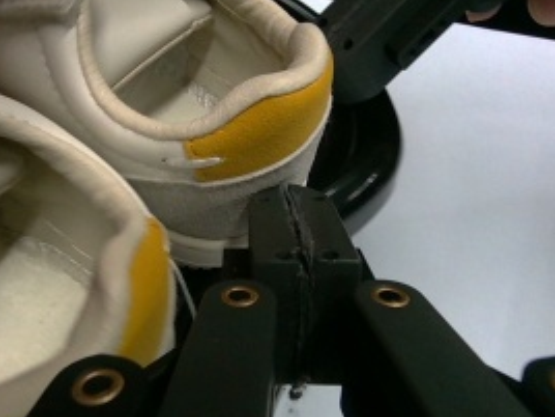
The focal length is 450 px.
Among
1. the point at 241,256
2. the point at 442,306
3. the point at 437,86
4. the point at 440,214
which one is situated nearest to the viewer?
the point at 241,256

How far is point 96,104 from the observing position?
111mm

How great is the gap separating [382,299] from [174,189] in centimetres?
6.8

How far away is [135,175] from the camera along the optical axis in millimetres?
116

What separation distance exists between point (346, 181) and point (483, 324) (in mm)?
135

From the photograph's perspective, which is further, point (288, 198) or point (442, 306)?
point (442, 306)

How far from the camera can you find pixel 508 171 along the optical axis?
31.1 cm

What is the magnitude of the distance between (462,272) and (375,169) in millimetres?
127

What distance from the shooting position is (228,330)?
0.201 ft

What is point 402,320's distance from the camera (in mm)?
65

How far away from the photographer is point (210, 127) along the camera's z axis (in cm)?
10.9

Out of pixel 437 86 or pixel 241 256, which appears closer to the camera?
pixel 241 256

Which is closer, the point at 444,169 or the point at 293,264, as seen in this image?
the point at 293,264

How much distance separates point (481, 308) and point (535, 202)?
89mm

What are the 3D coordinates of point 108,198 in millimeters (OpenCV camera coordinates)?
(-41, -3, 106)

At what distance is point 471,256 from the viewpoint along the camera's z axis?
273mm

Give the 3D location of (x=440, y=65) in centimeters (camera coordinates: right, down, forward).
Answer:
(13.4, -11.9, 37.9)

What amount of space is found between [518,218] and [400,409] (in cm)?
26.9

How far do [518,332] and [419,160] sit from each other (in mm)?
125

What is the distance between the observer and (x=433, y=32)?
0.388ft

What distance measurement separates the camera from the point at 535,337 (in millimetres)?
245

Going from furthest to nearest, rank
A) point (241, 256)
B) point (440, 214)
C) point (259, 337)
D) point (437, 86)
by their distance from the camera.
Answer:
1. point (437, 86)
2. point (440, 214)
3. point (241, 256)
4. point (259, 337)

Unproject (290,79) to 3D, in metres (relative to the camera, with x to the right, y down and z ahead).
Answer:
(0.003, -0.031, 0.109)
